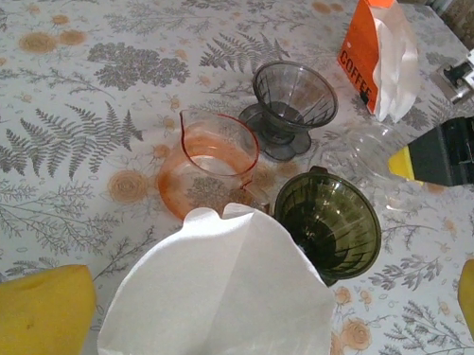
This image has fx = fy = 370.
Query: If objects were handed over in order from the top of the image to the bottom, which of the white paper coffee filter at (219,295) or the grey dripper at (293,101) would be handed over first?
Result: the grey dripper
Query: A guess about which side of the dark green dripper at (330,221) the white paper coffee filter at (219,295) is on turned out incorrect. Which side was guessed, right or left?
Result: right
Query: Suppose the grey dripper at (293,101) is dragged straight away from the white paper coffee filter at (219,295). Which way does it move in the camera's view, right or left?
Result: right
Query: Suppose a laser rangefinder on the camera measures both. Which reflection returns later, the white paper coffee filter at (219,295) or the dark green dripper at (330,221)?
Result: the dark green dripper
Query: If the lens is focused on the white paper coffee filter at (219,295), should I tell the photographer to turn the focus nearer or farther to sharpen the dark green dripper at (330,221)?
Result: farther
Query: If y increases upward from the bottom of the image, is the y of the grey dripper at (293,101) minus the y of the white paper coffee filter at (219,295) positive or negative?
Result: positive
